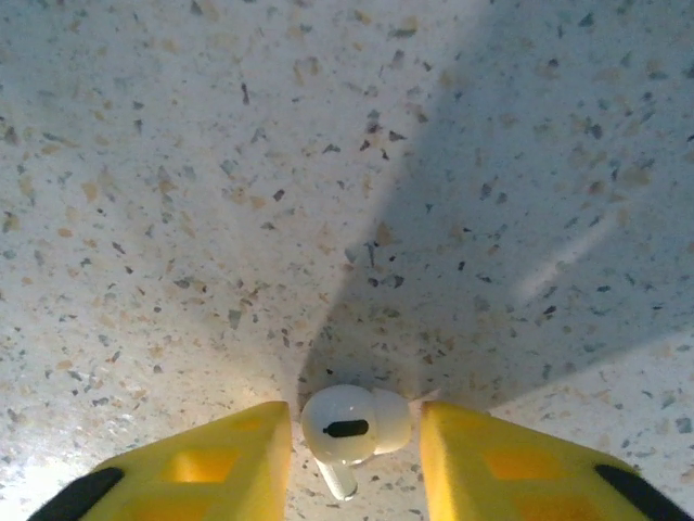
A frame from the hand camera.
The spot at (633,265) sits 0.079 meters from the camera.
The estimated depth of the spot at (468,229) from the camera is 0.077 meters.
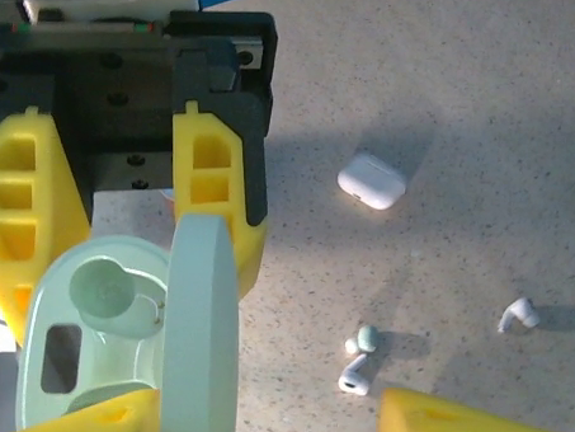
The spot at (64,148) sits 0.144 meters from the camera.
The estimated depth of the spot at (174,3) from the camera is 0.164 meters.
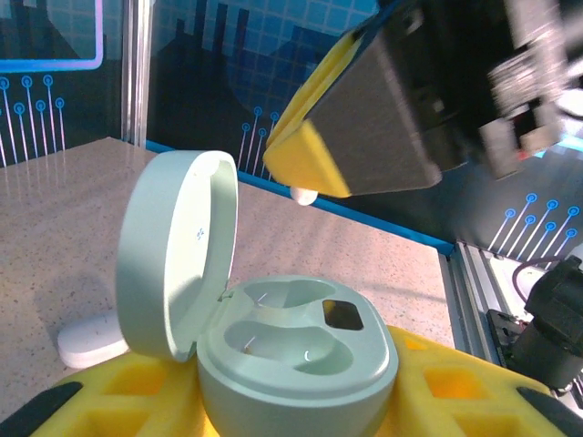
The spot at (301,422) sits 0.055 meters from the camera.
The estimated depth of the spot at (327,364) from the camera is 0.067 meters.
